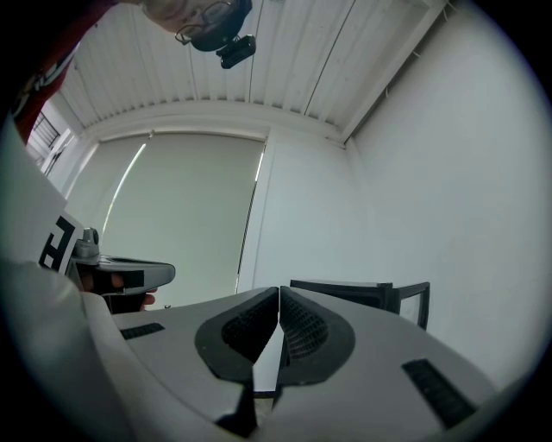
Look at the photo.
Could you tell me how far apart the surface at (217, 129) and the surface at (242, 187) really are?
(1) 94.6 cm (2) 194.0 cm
1
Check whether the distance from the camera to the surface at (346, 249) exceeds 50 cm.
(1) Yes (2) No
1
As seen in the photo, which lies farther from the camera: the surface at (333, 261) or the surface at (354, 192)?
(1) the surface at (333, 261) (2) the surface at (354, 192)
2
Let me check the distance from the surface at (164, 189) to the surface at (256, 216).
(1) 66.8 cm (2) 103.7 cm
2
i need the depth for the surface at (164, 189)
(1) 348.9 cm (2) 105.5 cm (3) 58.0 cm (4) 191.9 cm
2
